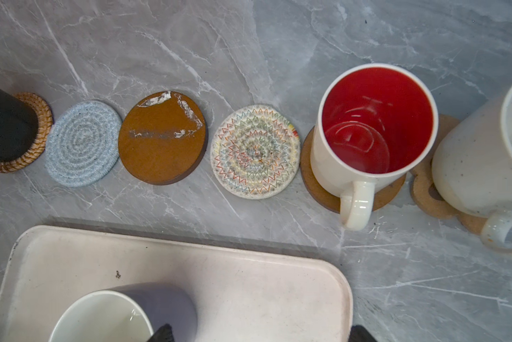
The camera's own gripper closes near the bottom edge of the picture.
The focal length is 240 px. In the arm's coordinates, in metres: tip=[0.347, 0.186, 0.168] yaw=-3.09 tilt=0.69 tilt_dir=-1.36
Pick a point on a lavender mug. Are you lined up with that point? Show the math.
Lavender mug: pixel (170, 302)
Spot straight below the gripper: (281, 288)
Error right in the image ≈ -0.095 m
Error up in the image ≈ -0.006 m
Image right, in the arm's axes = (cos(yaw), sin(yaw)) = (cos(-3.09), sin(-3.09)) = (-0.999, -0.052)
Image up, in the arm's axes = (-sin(yaw), cos(yaw)) = (0.052, -0.999)
Move = error right × image right + error up × image up = -0.095 × (-0.999, -0.052) + (-0.006) × (0.052, -0.999) = (0.095, 0.011) m
Target = tip + move = (0.347, 0.186) + (0.095, 0.011) = (0.442, 0.197) m
Distance to move = √(0.095² + 0.011²) = 0.096 m
Lined up (within 0.02 m)? 0.096 ≥ 0.02, so no
